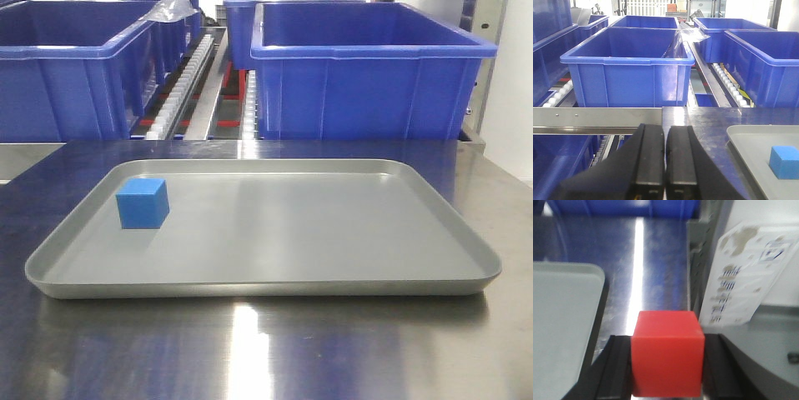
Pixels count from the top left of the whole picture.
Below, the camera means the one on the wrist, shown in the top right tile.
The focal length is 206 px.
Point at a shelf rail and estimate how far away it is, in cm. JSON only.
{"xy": [596, 120], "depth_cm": 60.5}
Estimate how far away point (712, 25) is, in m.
1.321
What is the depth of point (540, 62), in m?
0.666
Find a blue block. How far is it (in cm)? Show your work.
Location: (785, 162)
Endpoints: (783, 145), (783, 179)
Size in pixels = 179 − 145 = 34 px
True size ≈ 4.9 cm
Depth = focal length × true size ÷ size in pixels = 206 × 4.9 ÷ 34 = 29.7 cm
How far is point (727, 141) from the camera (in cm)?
41.3
